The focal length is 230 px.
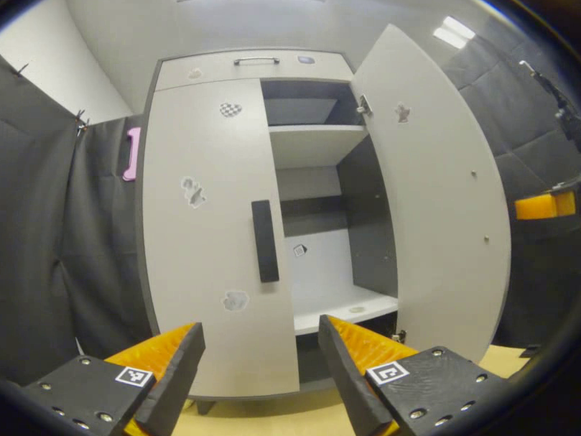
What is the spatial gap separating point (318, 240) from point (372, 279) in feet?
0.723

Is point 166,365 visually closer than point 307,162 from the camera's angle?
Yes

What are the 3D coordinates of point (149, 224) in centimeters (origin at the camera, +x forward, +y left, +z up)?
(36.3, 25.7, -1.6)

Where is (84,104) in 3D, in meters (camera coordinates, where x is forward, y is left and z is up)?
(1.028, 1.572, 1.016)

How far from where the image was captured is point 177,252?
1.205 ft

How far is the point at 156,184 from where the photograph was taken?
0.375 meters

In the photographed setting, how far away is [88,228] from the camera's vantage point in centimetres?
71.3

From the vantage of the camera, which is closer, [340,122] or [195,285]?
[195,285]

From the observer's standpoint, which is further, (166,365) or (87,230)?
(87,230)

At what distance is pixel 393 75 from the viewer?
0.332 m

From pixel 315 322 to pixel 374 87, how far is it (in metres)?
0.587

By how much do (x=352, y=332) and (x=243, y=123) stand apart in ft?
1.463

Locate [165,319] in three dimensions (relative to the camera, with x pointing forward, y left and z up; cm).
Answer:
(34.7, 22.5, -22.4)

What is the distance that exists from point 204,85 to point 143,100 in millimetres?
2379

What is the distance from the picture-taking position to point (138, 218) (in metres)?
0.359

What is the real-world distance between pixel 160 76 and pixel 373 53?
0.522 meters

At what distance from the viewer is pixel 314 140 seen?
53.7cm

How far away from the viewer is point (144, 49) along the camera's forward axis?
1195mm

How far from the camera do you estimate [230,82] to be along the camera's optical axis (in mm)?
438

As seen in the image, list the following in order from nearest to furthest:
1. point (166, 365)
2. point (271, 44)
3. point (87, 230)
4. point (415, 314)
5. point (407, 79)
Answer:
1. point (166, 365)
2. point (407, 79)
3. point (415, 314)
4. point (87, 230)
5. point (271, 44)

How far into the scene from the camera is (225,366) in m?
0.350

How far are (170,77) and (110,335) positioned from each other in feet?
3.899

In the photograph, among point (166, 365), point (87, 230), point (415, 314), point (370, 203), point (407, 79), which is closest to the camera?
point (166, 365)
